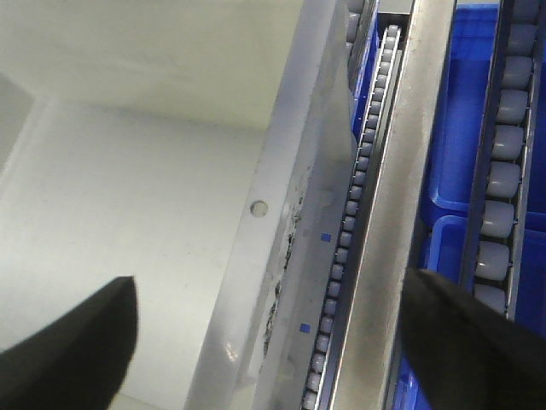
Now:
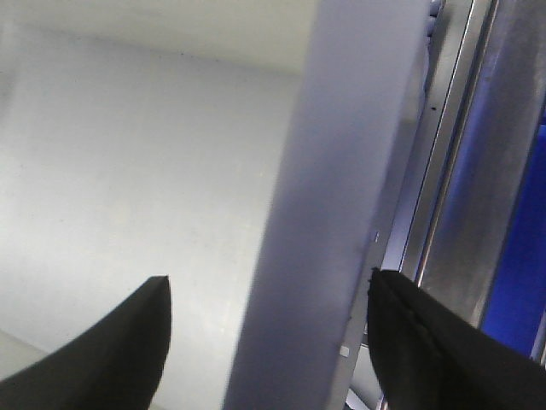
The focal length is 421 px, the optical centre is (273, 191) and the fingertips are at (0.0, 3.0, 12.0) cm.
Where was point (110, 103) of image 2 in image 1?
[127, 153]
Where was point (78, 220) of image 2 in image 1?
[88, 242]
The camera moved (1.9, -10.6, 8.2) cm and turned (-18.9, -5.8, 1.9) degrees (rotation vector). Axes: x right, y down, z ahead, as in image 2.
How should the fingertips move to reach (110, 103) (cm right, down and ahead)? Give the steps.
Match in image 1: (127, 153)
Lens distortion: small
Corrected for the turn = (127, 153) rotated by (18.9, 5.8, -1.9) degrees = (160, 11)
Parallax in y = 11 - 103 = -92 px
Pixels from centre = 11 - 191 = -180 px
Depth = (focal length * move down - pixels from centre * move ahead) / parallax = (421 * (-10.6) - (-180) * 8.2) / (-92) = (-4462.6 - (-1476)) / (-92) = -2986.6 / (-92) = 32.5 cm
Right of the camera = (x - centre x) * depth / focal length = (110 - 273) * 32.5 / 421 = -12.6 cm
Down from the camera = (y - centre y) * depth / focal length = (103 - 191) * 32.5 / 421 = -6.8 cm
From the fingertips = (right, down, depth) - fingertips = (-12.6, -6.8, 32.5) - (0.0, 3.0, 12.0) = (-12.6, -9.8, 20.5) cm
Would closing now pinch that exact spot? no
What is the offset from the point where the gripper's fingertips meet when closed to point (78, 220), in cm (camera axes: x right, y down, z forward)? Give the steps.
Match in image 1: (88, 242)
Lens distortion: small
Corrected for the turn = (88, 242) rotated by (18.9, 5.8, -1.9) degrees = (135, 108)
Parallax in y = 108 - 220 = -112 px
Pixels from centre = 108 - 191 = -83 px
Depth = (focal length * move down - pixels from centre * move ahead) / parallax = (421 * (-10.6) - (-83) * 8.2) / (-112) = (-4462.6 - (-680.6)) / (-112) = -3782 / (-112) = 33.8 cm
Right of the camera: about -15.5 cm
Down from the camera: about 2.4 cm
From the fingertips = (right, down, depth) - fingertips = (-15.5, 2.4, 33.8) - (0.0, 3.0, 12.0) = (-15.5, -0.6, 21.8) cm
Would closing now pinch that exact spot? no
